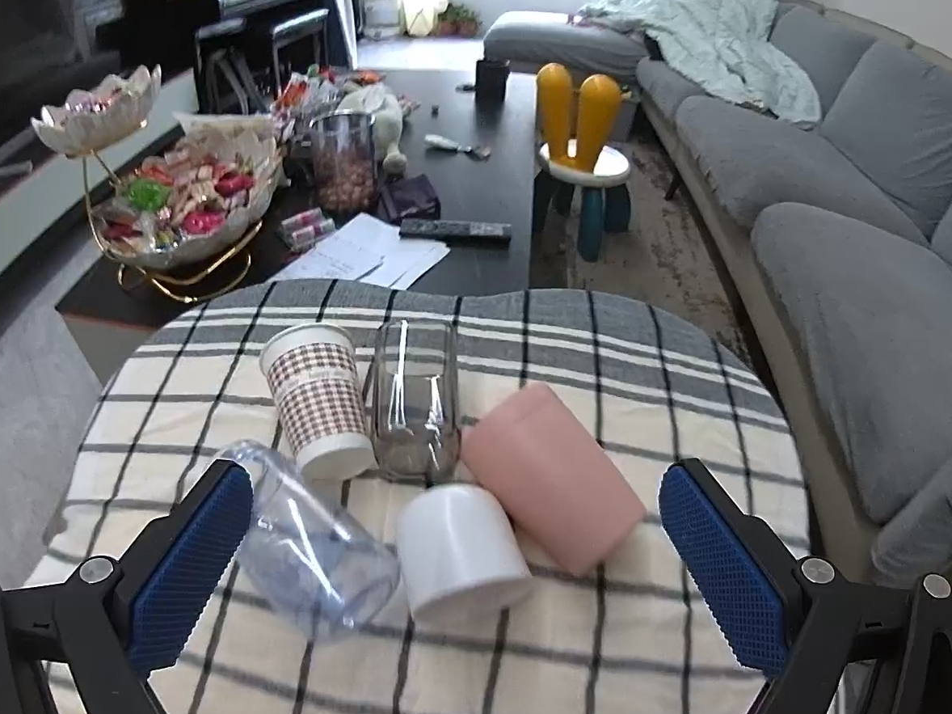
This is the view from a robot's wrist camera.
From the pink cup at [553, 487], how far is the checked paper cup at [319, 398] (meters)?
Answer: About 0.153 m.
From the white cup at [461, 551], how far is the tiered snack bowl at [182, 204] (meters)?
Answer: About 0.593 m.
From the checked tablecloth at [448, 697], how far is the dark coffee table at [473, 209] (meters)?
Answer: About 0.664 m.
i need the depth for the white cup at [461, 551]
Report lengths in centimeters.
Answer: About 22.8 cm.
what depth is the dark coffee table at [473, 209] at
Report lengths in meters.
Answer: About 0.761 m.
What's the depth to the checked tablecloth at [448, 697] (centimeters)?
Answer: About 21.9 cm.
